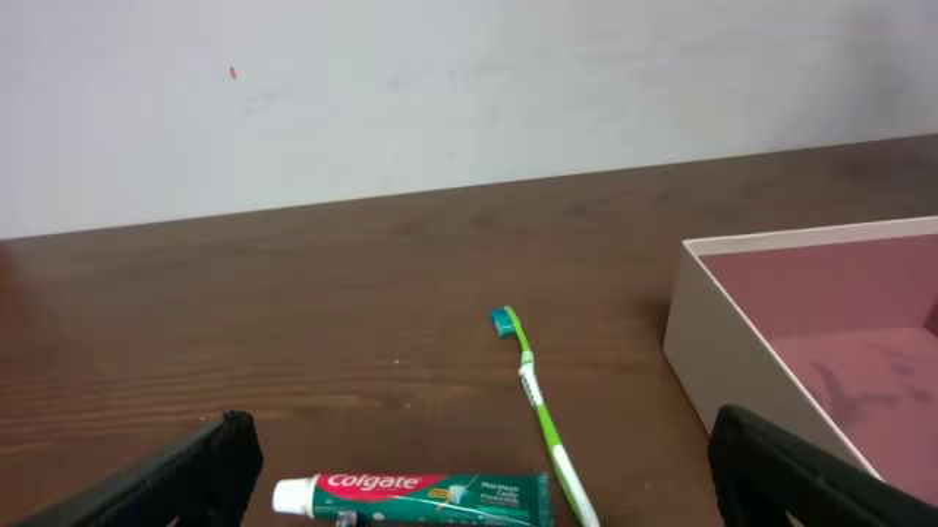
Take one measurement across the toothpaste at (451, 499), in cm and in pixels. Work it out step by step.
True span ~ 14.8 cm
Edges: (273, 499), (548, 499)
Span in the image = 548 - 273 = 275 px
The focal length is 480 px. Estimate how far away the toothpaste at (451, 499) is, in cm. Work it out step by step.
Distance = focal length * true span / span in the image = 480 * 14.8 / 275 = 25.8 cm
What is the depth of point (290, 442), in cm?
30.5
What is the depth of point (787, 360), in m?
0.324
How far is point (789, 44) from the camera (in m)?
0.567
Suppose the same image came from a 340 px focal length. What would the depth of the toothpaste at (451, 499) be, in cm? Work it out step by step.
Distance = focal length * true span / span in the image = 340 * 14.8 / 275 = 18.3 cm
